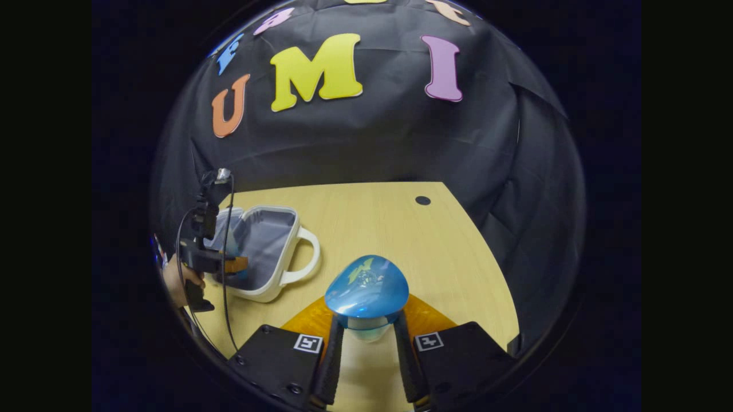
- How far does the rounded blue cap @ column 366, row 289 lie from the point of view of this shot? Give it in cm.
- 8.8 centimeters
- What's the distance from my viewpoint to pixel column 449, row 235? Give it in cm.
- 48.5 centimeters
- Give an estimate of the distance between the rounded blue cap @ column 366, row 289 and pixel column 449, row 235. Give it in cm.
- 46.2 centimeters
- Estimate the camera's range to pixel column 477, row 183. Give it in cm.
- 75.3 centimeters
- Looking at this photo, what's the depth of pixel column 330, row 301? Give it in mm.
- 88 millimeters
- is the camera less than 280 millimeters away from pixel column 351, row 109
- no
